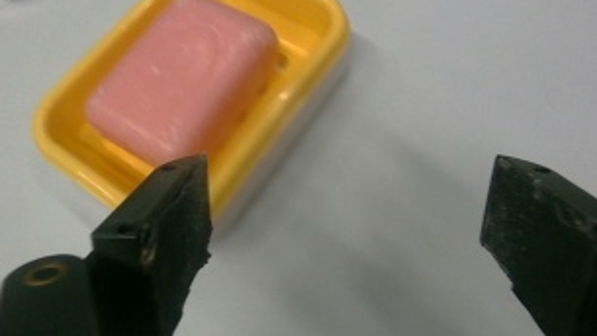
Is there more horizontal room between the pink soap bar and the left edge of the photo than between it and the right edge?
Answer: No
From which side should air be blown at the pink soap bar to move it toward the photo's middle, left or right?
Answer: Left
